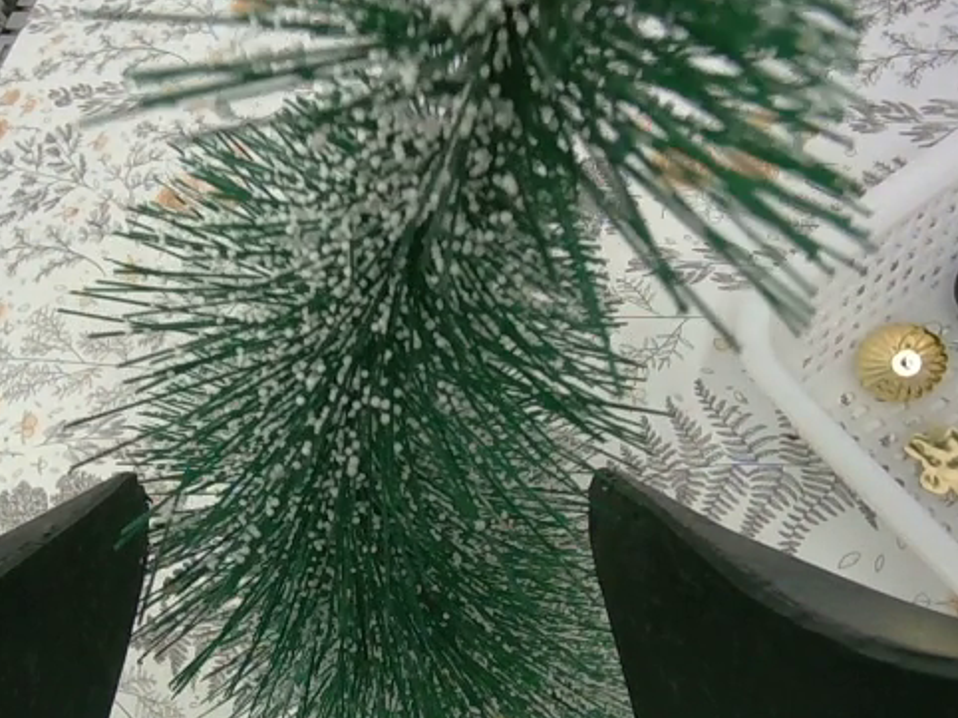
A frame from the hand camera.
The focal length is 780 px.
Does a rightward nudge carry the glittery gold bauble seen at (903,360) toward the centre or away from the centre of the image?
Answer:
Away from the centre
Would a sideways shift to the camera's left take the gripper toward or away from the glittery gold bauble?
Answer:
Away from
